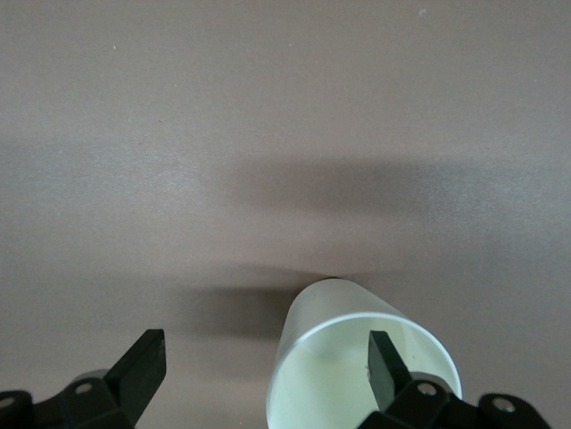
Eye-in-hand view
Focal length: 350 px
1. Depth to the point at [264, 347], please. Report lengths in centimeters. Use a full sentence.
The point at [264, 347] lies at roughly 21.8 cm from the camera.
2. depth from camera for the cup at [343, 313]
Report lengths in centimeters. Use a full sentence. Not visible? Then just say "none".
The camera depth at the cup at [343, 313] is 14.3 cm.
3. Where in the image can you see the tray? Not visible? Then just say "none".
none
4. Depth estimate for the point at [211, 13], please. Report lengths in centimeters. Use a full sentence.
The camera sees the point at [211, 13] at a depth of 19.5 cm.
